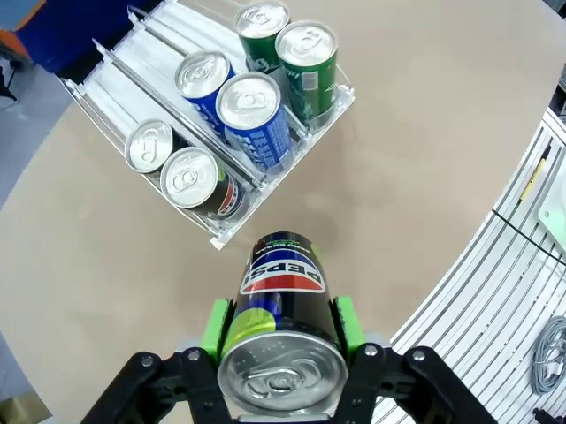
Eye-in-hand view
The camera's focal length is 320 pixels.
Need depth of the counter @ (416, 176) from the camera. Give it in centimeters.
35.6 cm

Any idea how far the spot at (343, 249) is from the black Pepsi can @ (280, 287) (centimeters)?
24.0 cm

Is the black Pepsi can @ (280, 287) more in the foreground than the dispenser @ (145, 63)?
yes

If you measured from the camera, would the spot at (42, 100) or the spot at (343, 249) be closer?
the spot at (343, 249)

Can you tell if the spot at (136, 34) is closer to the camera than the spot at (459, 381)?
no

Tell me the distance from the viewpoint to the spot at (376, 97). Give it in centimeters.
37.5 cm

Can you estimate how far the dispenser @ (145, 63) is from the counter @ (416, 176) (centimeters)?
42.0 cm

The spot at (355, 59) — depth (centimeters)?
38.6 cm

